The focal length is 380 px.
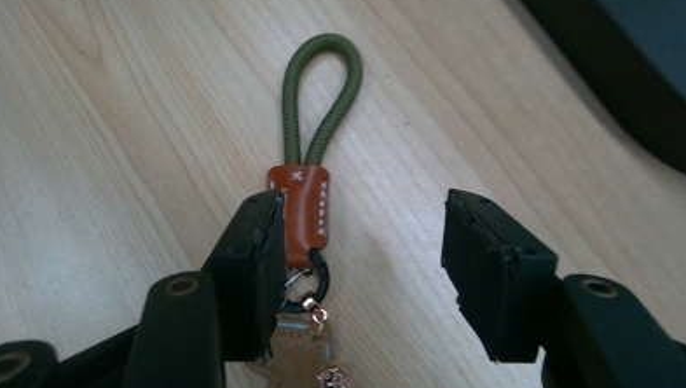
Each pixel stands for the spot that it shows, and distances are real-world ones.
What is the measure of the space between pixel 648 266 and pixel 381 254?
0.111 m

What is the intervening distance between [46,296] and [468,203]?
16.5 centimetres

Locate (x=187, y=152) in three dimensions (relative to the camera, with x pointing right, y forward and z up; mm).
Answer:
(-67, 163, 18)

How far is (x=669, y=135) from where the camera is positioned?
0.157 metres

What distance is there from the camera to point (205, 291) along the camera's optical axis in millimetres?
66

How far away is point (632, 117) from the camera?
0.165m

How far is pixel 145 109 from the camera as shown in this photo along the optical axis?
6.53 inches

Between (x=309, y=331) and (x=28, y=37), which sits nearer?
(x=309, y=331)

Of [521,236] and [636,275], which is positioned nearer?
[521,236]

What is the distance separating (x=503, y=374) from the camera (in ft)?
0.488

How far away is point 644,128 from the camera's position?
163 millimetres

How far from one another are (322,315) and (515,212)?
0.301ft

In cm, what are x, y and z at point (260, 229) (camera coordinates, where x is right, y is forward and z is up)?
(-1.8, 8.1, -0.8)

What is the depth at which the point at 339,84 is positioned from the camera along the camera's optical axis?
17.2cm

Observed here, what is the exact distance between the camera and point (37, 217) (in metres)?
0.154

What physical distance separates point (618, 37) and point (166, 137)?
0.622 feet

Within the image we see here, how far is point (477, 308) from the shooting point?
0.274ft

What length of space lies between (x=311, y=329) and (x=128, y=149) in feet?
0.359

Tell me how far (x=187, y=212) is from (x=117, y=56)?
0.081 metres

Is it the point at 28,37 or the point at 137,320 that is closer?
the point at 137,320

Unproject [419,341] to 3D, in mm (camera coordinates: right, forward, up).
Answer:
(30, 150, -58)

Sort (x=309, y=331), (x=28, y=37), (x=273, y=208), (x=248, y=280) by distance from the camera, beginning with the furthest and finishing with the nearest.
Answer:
(x=28, y=37)
(x=309, y=331)
(x=273, y=208)
(x=248, y=280)

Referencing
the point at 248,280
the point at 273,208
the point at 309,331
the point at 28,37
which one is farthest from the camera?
the point at 28,37
